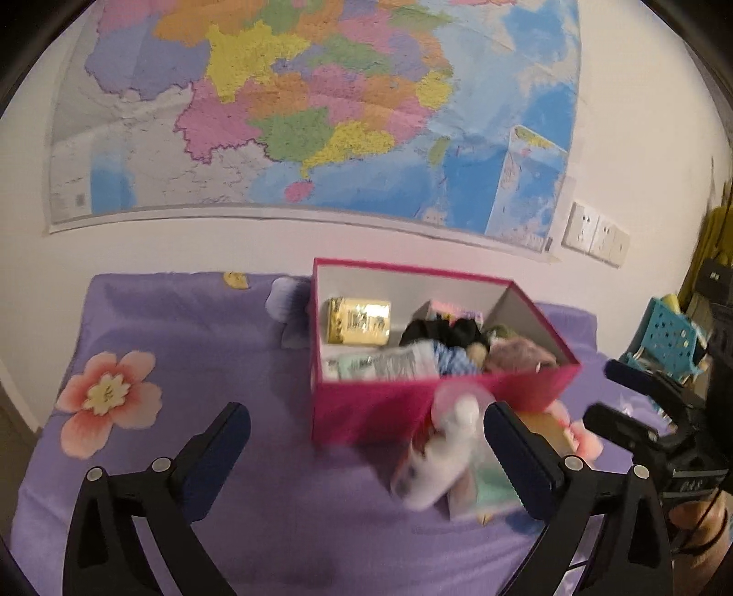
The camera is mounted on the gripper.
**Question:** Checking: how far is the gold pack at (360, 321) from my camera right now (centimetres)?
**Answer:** 34.8 centimetres

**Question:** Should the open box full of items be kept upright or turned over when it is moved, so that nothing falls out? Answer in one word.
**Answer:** Upright

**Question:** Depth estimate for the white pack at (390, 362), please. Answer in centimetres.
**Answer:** 30.9 centimetres

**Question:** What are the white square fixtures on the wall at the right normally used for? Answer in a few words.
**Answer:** Plugging in electrical devices

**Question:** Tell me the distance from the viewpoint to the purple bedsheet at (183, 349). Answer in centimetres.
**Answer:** 30.7 centimetres

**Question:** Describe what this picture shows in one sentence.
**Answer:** A pink-edged open box holding assorted items sits on a purple flowered cloth beneath a colorful wall map, with dark gripper fingers in the foreground.

